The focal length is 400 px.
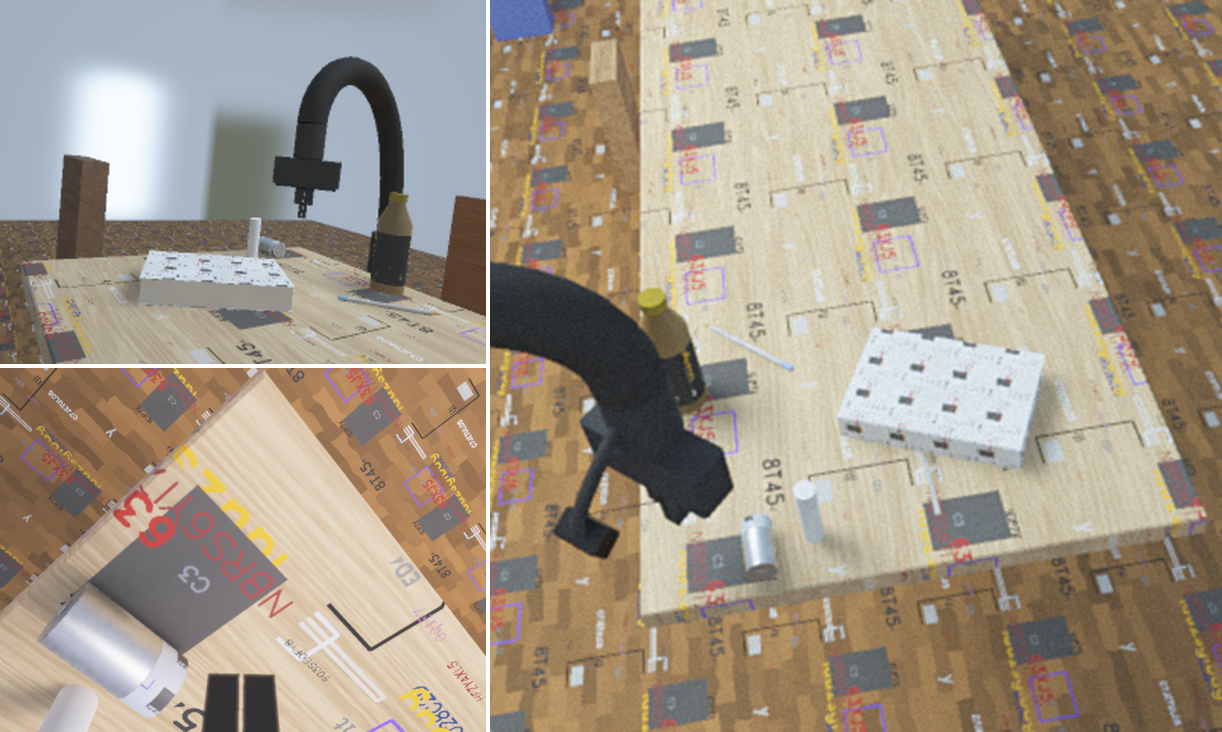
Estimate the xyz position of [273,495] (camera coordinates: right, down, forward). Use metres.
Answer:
(0.013, -0.023, 0.171)

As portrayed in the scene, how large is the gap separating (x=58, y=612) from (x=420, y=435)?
0.939m

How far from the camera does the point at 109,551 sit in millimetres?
183

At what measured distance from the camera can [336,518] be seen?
176 millimetres

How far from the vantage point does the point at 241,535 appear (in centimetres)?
18.0

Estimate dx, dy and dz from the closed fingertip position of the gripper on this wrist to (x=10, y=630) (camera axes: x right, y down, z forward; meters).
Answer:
(-0.117, -0.002, 0.090)

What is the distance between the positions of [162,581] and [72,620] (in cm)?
4.3

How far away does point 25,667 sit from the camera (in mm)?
214

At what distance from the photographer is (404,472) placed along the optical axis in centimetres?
96.5

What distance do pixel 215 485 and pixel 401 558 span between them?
90 millimetres

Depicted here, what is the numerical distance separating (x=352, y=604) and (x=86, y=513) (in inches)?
36.86

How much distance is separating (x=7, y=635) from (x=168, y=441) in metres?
0.786

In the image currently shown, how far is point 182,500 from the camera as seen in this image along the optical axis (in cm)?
17.2

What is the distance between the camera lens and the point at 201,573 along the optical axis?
18.8cm

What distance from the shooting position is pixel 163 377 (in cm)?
87.1

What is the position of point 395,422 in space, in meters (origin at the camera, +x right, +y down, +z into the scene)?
(0.344, -0.286, 0.914)

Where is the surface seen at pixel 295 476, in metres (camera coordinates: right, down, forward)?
(0.022, -0.030, 0.168)

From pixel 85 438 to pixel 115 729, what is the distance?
835 mm

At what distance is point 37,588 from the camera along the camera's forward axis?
192 millimetres
